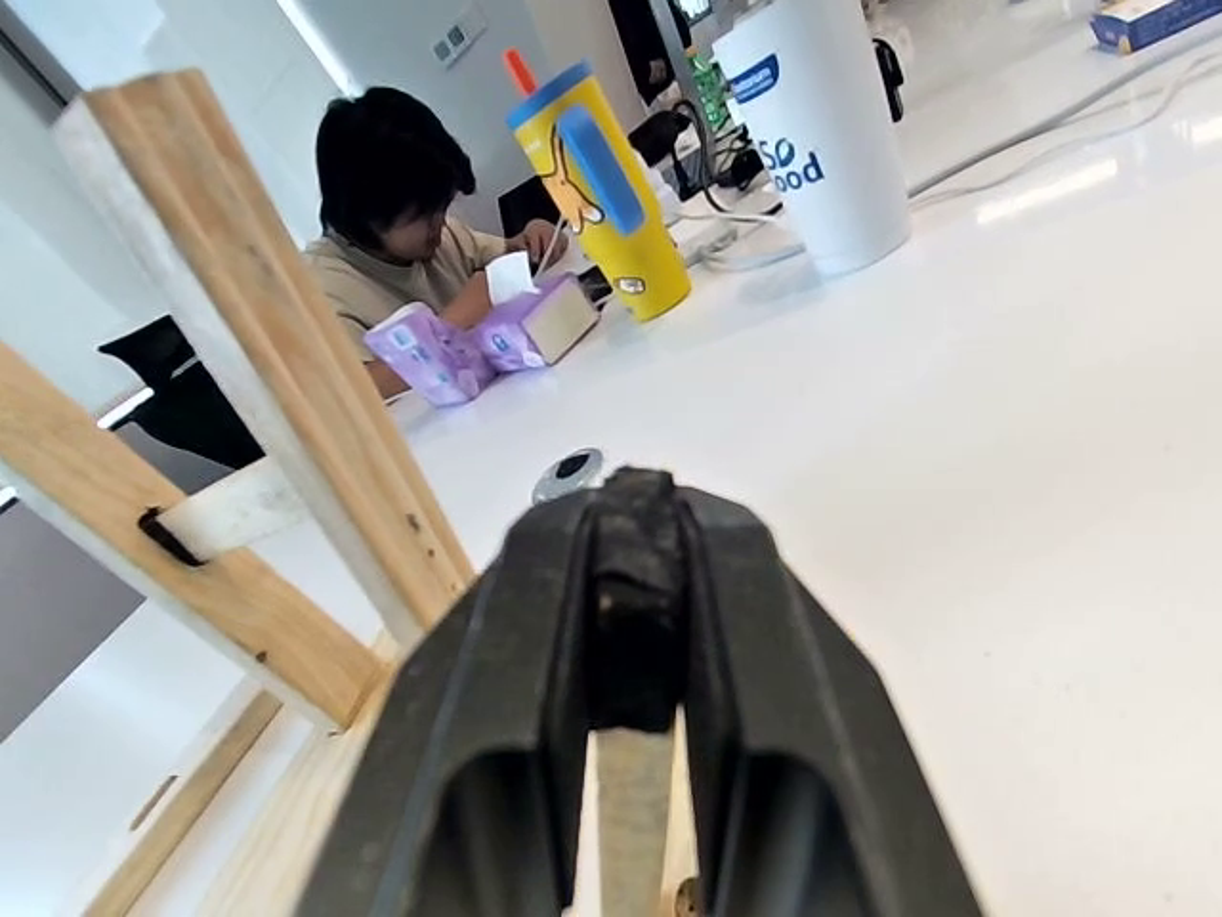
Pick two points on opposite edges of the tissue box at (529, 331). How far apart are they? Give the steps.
Actual size ≈ 14.0 cm
Opposite edges: (485, 356), (587, 300)
Size in pixels = √((587 - 485)² + (356 - 300)²) = 116 px
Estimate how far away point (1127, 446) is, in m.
0.194
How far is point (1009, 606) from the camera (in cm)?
17.6
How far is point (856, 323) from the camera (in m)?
0.351
